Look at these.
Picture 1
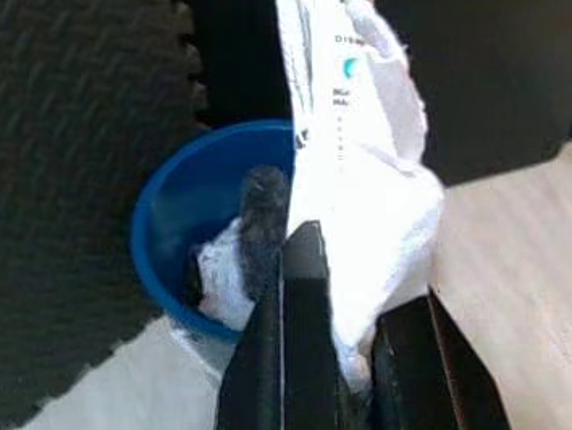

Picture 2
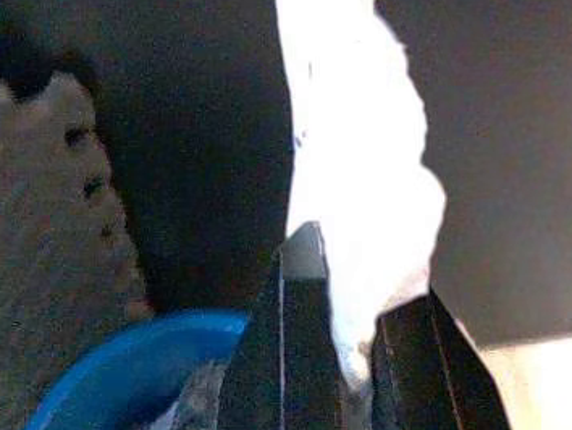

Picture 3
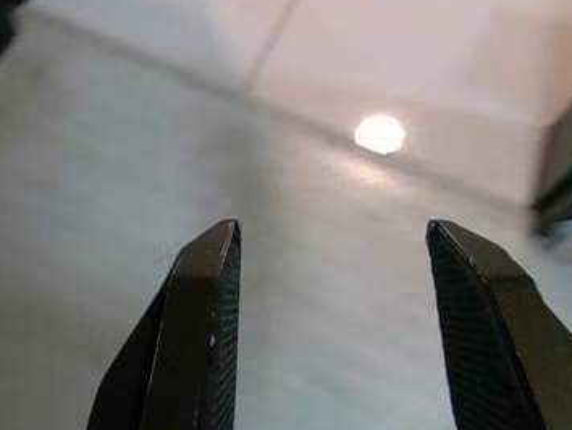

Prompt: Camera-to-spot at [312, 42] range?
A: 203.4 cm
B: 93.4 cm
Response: B: 93.4 cm

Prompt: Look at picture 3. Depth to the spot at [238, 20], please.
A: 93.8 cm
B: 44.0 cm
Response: A: 93.8 cm

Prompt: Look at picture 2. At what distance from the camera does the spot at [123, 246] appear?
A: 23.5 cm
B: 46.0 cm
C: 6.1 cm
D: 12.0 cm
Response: B: 46.0 cm

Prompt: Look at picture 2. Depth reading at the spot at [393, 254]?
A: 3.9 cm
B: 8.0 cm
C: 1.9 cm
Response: B: 8.0 cm

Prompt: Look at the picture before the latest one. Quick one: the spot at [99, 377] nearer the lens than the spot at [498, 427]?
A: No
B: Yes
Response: A: No

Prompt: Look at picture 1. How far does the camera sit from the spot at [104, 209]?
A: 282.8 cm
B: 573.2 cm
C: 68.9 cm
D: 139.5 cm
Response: C: 68.9 cm

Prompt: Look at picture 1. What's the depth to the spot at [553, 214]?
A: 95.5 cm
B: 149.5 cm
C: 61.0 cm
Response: A: 95.5 cm

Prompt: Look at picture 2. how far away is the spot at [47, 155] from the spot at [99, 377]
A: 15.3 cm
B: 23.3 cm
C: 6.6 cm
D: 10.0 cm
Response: B: 23.3 cm

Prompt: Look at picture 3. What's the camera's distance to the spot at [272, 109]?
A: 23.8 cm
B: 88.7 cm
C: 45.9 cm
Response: B: 88.7 cm

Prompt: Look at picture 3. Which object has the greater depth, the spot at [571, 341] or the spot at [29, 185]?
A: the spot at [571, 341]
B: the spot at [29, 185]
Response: B: the spot at [29, 185]

